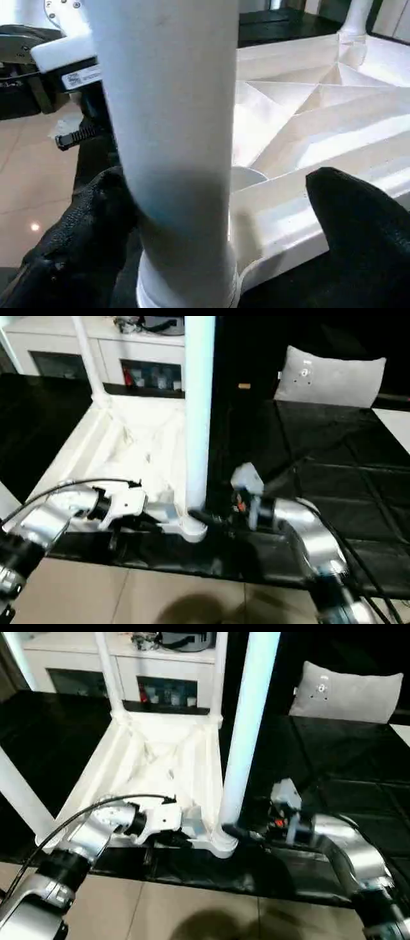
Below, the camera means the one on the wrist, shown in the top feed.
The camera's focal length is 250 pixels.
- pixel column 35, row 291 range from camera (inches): 2.0
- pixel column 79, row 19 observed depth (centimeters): 21.1
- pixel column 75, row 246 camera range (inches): 2.3
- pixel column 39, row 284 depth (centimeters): 5.1
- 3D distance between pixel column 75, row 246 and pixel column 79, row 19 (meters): 0.218
